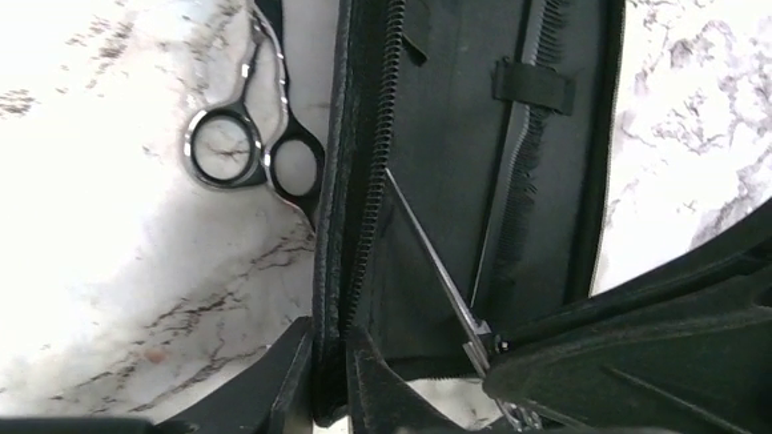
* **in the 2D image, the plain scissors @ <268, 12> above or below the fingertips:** above
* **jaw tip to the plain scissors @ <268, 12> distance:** 10.9 cm
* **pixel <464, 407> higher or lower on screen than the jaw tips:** lower
